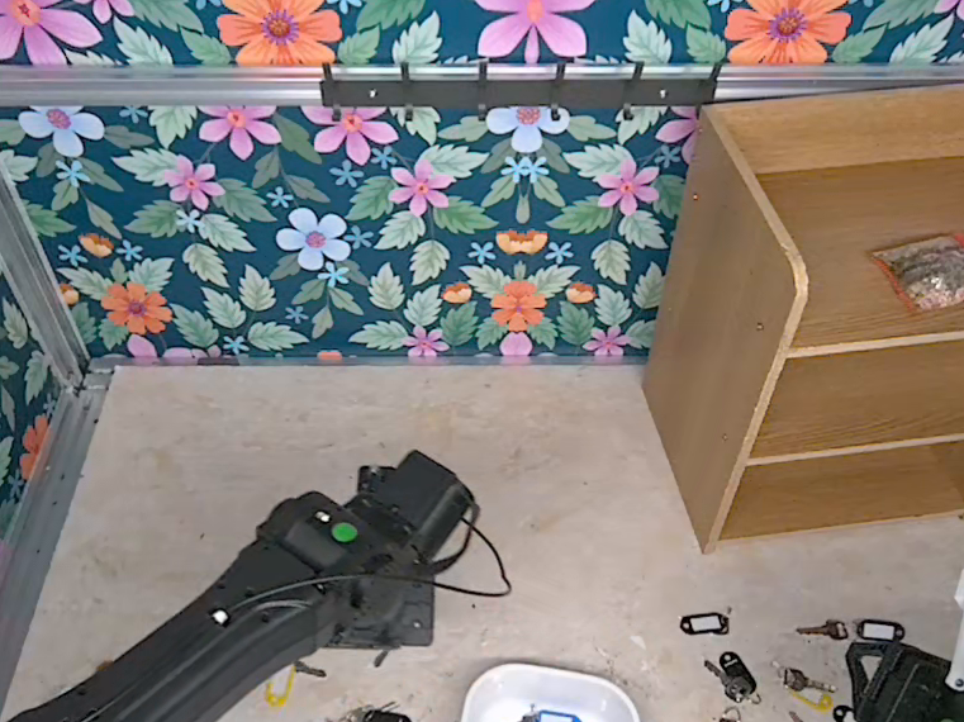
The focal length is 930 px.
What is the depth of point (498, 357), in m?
1.265
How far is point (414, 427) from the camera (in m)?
1.158
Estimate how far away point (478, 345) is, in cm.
124.7
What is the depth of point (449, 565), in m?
0.693
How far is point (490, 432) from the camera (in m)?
1.159
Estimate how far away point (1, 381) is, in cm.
111.6
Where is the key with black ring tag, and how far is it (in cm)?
(737, 683), 93.8 cm
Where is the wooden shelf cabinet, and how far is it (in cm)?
(784, 371), 81.4 cm
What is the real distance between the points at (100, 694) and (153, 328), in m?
0.843
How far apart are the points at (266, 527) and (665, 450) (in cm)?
67.9
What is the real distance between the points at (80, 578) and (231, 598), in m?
0.582
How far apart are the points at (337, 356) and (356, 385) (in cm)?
7.1
